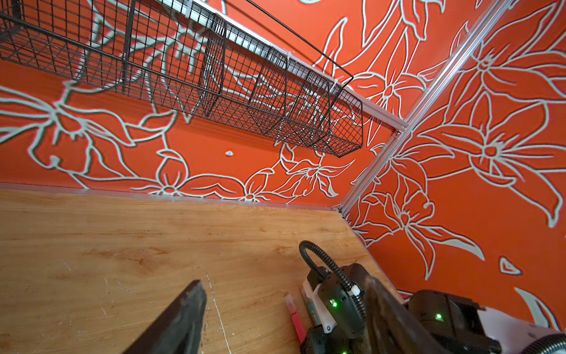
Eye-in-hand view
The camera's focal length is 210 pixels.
Depth comparison of the spot at [256, 346] and the spot at [386, 222]: the farther is the spot at [386, 222].
The spot at [285, 160] is farther from the camera than the spot at [238, 268] by 18.3 centimeters.
Along the camera's viewing axis, the spot at [376, 213] is 84.6 centimeters out.
The estimated depth of the spot at [493, 163] from the camera is 58.9 centimeters.
The depth of the spot at [75, 258] is 34.9 centimeters.
From the spot at [386, 222] to the spot at [376, 213] it is 5.0 centimeters.
